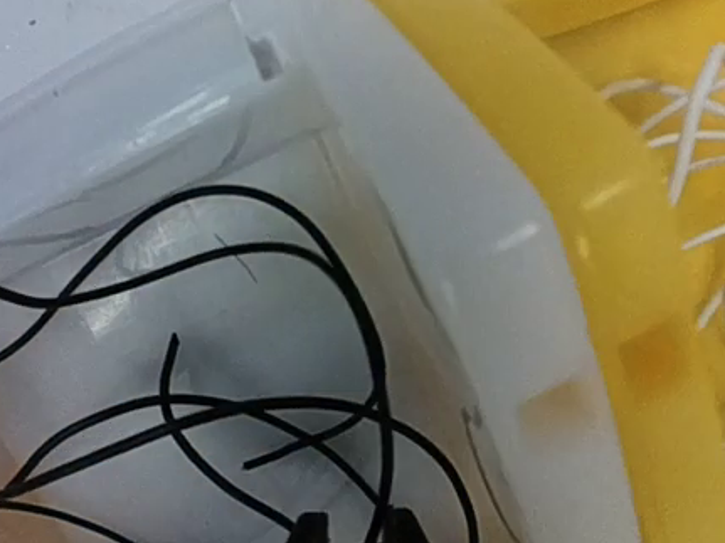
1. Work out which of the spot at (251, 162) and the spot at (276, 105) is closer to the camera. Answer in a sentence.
Between the spot at (251, 162) and the spot at (276, 105), the one closer to the camera is the spot at (276, 105).
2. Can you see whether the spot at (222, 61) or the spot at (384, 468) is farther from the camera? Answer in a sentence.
Comparing the spot at (222, 61) with the spot at (384, 468), the object at greater depth is the spot at (384, 468).
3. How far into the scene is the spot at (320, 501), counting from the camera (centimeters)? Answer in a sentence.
The range from the camera to the spot at (320, 501) is 12.6 cm.
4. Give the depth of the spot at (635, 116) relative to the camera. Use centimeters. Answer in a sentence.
In this image, the depth of the spot at (635, 116) is roughly 11.2 cm.
